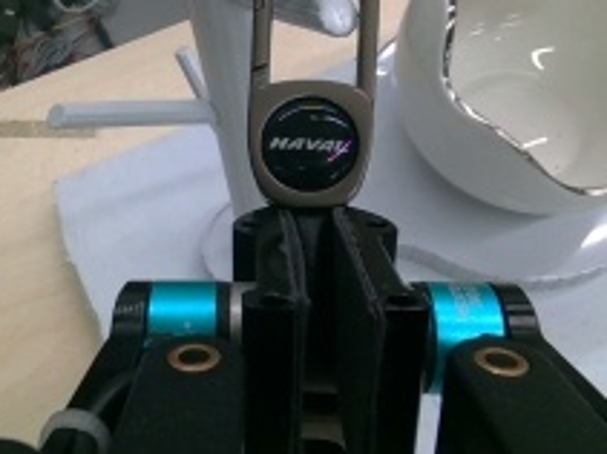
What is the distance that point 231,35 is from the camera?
0.176 m

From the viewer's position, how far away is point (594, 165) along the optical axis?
0.312 m

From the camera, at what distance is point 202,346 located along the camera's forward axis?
0.072 meters

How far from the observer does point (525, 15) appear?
12.64 inches

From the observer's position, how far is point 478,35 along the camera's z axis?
0.322m

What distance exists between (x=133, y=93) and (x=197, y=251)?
0.126 m

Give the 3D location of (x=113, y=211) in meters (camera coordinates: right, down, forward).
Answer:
(-0.103, -0.009, 0.329)

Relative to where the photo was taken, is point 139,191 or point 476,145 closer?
point 476,145

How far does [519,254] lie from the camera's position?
31.1 cm

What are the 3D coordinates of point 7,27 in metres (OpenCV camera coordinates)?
(-0.602, -0.406, 1.216)

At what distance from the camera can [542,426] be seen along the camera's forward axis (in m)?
0.063

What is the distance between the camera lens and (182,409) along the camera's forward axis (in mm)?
62

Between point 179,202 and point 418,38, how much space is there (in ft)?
0.484

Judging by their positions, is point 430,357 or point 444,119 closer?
point 430,357

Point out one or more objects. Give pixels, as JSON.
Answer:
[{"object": "key fob", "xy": [309, 102]}]

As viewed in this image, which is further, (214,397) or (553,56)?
(553,56)

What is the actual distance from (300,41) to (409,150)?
0.115m

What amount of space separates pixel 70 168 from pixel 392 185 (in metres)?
0.186
